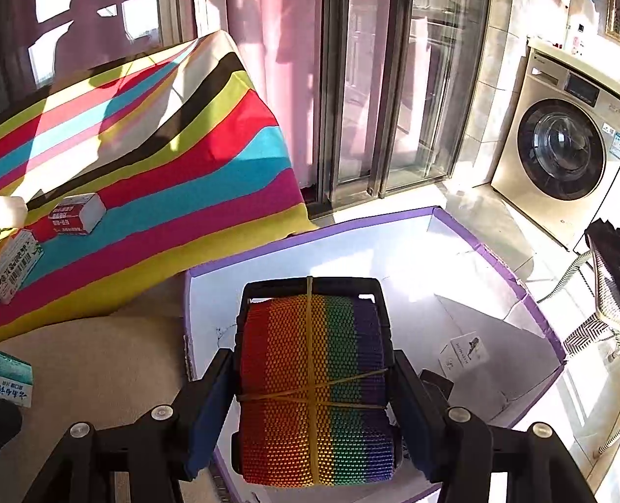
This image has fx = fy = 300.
> the depth at the purple-edged white bin seen at 537,322? Round it.
It's roughly 24 centimeters from the lens.
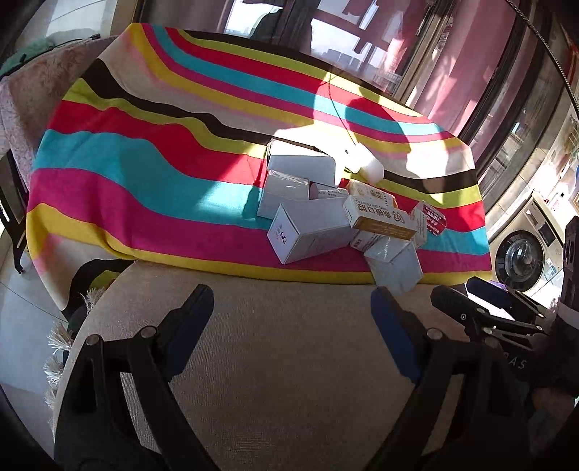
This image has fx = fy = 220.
> the depth at the big white carton seen at 309,230? Round it.
It's roughly 17 centimeters from the lens.
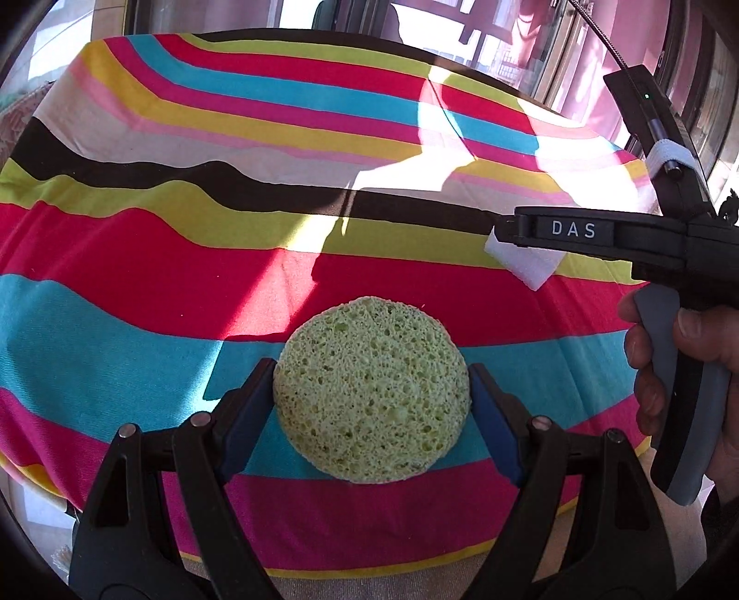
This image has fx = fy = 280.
> the depth at the point at 246,255? Round it.
It's roughly 16 centimeters from the lens.
